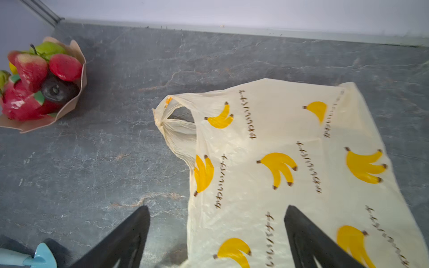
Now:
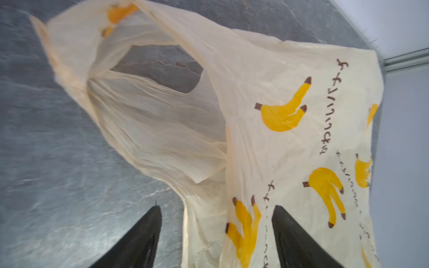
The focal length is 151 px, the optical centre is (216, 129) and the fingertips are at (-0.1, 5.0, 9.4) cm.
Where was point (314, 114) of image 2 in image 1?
[238, 117]
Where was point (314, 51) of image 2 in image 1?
[229, 90]
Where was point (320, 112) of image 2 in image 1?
[241, 115]
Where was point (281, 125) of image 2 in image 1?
[220, 125]
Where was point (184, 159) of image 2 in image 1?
[194, 152]
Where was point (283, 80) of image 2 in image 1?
[213, 106]
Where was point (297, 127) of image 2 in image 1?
[230, 125]
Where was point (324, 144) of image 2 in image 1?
[250, 132]
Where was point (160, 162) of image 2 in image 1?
[184, 153]
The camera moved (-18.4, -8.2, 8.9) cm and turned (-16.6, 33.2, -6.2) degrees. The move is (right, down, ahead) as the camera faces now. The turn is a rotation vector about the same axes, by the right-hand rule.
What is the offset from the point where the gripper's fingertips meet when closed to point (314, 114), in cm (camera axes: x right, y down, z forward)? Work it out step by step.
Same point in image 1: (238, 117)
Lens distortion: small
Corrected for the turn = (238, 117) rotated by (16.6, -33.2, 6.2) degrees = (148, 64)
Shift in x = 148 - 314 = -166 px
Pixels from centre = 148 - 216 = -68 px
Depth = (focal length · move right - pixels from centre · move ahead) / shift = (151 · (-18.4) - (-68) · 8.9) / (-166) = (-2778.4 - (-605.2)) / (-166) = -2173.2 / (-166) = 13.1 cm
Right of the camera = (x - centre x) · depth / focal length = (314 - 216) · 13.1 / 151 = 8.5 cm
Down from the camera = (y - centre y) · depth / focal length = (114 - 129) · 13.1 / 151 = -1.3 cm
Offset = (right, down, depth) - fingertips = (8.5, -1.3, 13.1) - (-0.1, 5.0, 9.4) = (8.6, -6.3, 3.7) cm
Between the fingers? no
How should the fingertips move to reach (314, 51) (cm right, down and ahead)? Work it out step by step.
Same point in image 1: (229, 90)
Lens distortion: small
Corrected for the turn = (229, 90) rotated by (16.6, -33.2, 6.2) degrees = (138, 24)
Shift in x = 138 - 314 = -176 px
Pixels from centre = 138 - 216 = -78 px
Depth = (focal length · move right - pixels from centre · move ahead) / shift = (151 · (-18.4) - (-78) · 8.9) / (-176) = (-2778.4 - (-694.2)) / (-176) = -2084.2 / (-176) = 11.8 cm
Right of the camera ≈ 7.6 cm
Down from the camera ≈ -5.8 cm
Offset = (right, down, depth) - fingertips = (7.6, -5.8, 11.8) - (-0.1, 5.0, 9.4) = (7.7, -10.8, 2.4) cm
Between the fingers? no
